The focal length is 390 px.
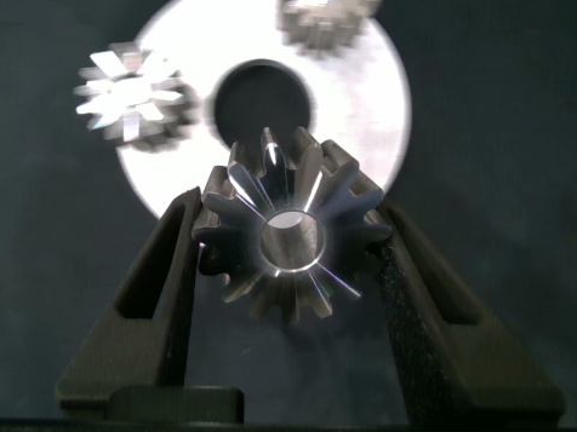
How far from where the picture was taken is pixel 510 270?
0.673 feet

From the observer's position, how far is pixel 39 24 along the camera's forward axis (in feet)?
0.61

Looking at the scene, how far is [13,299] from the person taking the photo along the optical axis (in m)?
0.18

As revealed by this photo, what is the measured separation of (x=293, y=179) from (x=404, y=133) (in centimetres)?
12.1

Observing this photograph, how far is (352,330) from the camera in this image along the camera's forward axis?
0.20m

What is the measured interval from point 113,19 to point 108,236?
11.0 centimetres

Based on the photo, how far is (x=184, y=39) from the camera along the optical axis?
7.32 inches

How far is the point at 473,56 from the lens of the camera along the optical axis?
8.17 inches

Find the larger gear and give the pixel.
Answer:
[286,234]

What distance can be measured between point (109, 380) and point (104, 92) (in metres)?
0.13

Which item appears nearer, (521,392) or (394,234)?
(521,392)

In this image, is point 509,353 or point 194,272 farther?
point 194,272

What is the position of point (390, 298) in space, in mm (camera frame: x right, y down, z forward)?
(25, 21, 102)

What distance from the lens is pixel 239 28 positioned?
0.19 meters

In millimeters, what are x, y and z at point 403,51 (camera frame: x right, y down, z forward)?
(57, -83, 204)

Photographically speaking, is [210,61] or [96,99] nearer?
[96,99]

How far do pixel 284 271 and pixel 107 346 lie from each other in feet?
0.15

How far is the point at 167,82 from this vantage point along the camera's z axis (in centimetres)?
15.8
